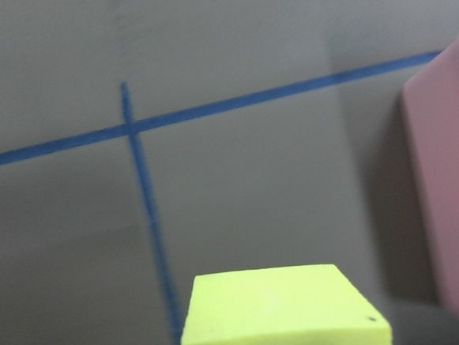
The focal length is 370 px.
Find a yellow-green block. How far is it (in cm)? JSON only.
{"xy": [292, 322], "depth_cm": 11.3}
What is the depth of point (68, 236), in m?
0.339
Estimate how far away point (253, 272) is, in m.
0.153
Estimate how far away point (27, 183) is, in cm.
33.4
